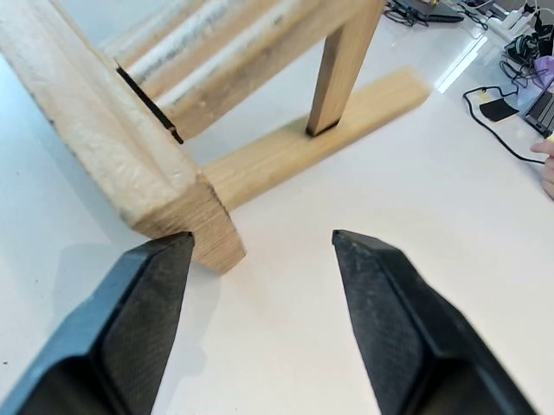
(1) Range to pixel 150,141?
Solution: 9.8 cm
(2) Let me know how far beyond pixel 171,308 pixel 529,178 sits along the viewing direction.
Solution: 34.5 cm
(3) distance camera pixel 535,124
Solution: 54.7 cm
